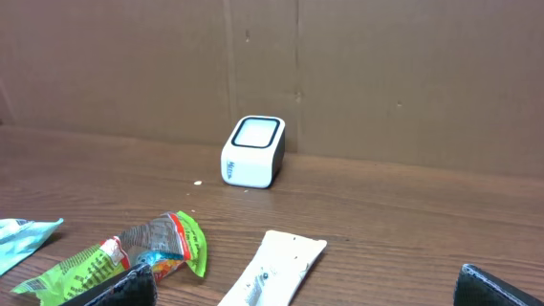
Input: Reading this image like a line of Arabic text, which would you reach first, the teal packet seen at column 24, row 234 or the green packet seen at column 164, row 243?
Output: The green packet.
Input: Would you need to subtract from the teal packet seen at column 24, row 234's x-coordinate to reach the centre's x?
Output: No.
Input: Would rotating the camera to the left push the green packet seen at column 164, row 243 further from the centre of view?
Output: No.
